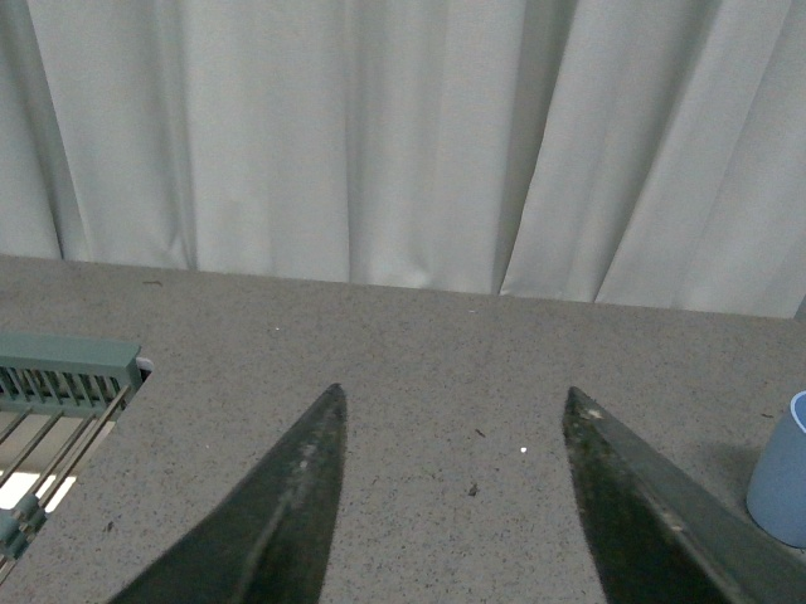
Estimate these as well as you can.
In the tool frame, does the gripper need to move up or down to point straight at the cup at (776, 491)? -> down
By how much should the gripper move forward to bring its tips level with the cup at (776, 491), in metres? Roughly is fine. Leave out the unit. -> 0.18
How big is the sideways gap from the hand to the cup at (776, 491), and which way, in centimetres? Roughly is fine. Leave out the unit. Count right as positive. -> 27
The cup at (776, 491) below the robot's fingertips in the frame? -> yes
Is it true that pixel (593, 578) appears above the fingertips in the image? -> no
